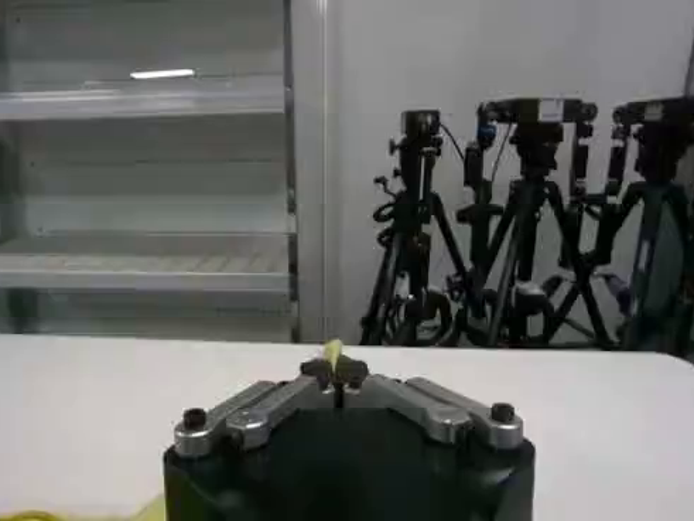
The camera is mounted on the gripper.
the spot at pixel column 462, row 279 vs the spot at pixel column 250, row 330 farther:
The spot at pixel column 250, row 330.
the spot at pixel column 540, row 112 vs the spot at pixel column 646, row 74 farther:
The spot at pixel column 646, row 74.
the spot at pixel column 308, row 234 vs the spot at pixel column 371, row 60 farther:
The spot at pixel column 371, row 60.
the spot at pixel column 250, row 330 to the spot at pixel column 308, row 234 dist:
1.6 feet.
